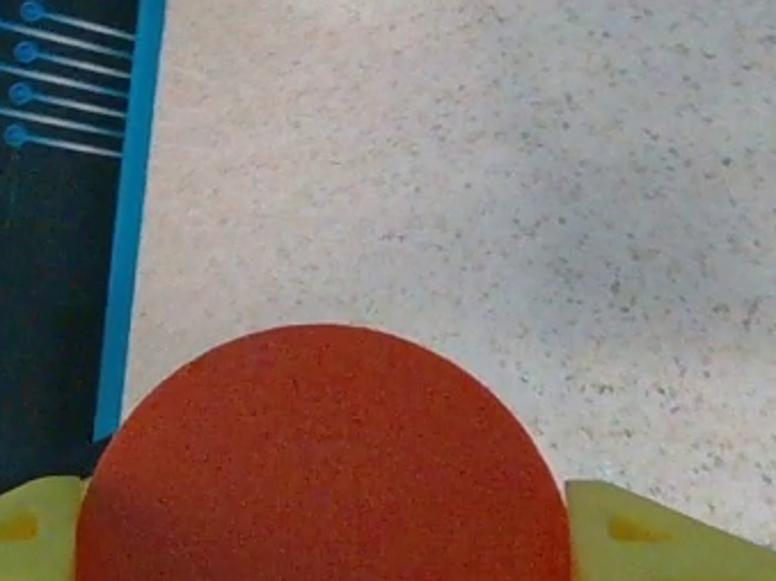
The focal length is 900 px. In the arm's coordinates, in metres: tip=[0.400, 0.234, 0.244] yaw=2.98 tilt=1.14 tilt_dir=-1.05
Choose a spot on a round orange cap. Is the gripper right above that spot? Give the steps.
Round orange cap: pixel (323, 531)
Spot straight below the gripper: (330, 538)
Error right in the image ≈ 0.008 m
Error up in the image ≈ 0.001 m
Image right, in the arm's axes = (cos(yaw), sin(yaw)) = (cos(2.98), sin(2.98)) = (-0.987, 0.161)
Image up, in the arm's axes = (-sin(yaw), cos(yaw)) = (-0.161, -0.987)
Move = error right × image right + error up × image up = 0.008 × (-0.987, 0.161) + 0.001 × (-0.161, -0.987) = (-0.008, 0.000) m
Target = tip + move = (0.400, 0.234) + (-0.008, 0.000) = (0.392, 0.234) m
Length of the move = √((-0.008)² + 0.000²) = 0.008 m
Lined up (within 0.02 m)? 0.008 < 0.02, so yes
